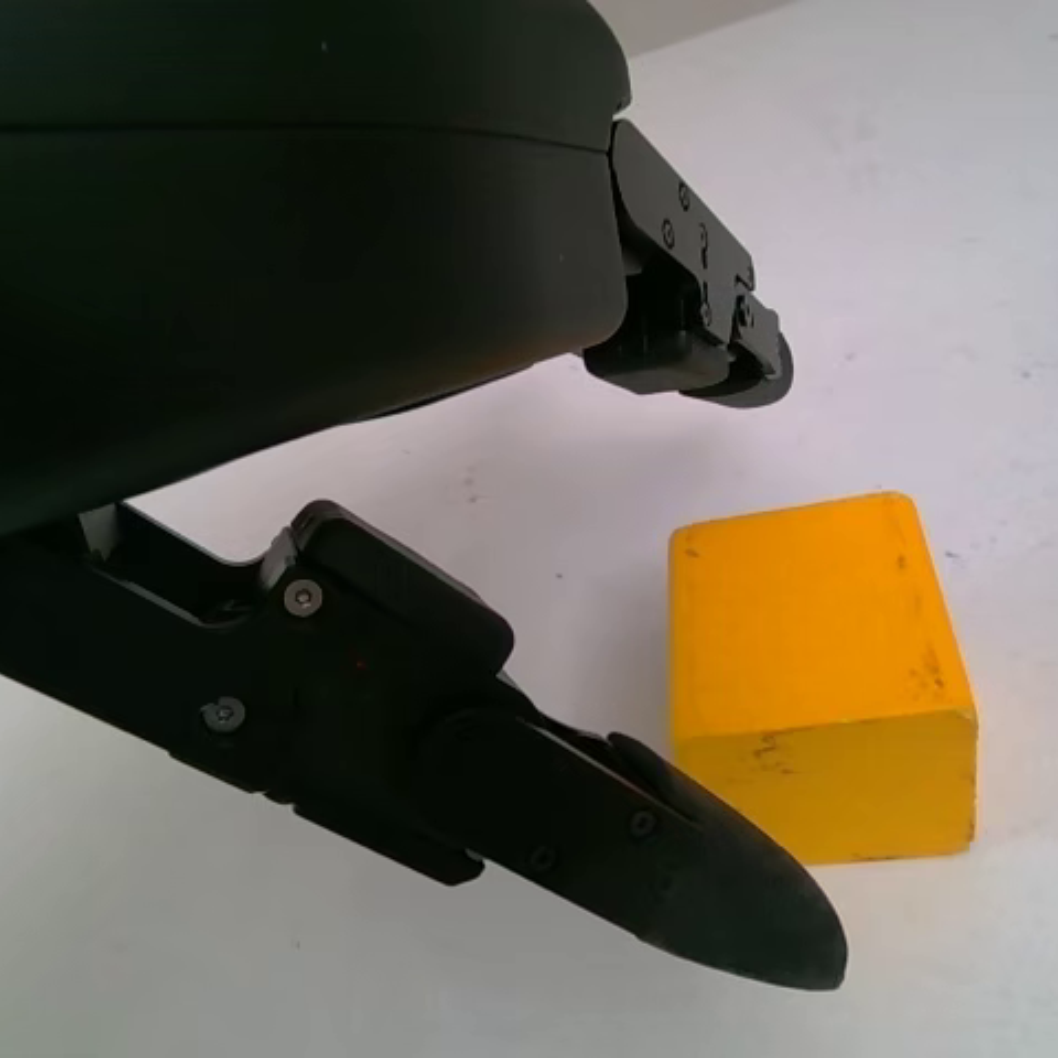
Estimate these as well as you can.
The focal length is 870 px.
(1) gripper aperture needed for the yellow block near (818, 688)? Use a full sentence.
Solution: The breadth of the yellow block near (818, 688) is about 4.5 cm.
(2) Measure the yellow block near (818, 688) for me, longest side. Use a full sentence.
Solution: From one end to the other, the yellow block near (818, 688) is roughly 6.5 cm.
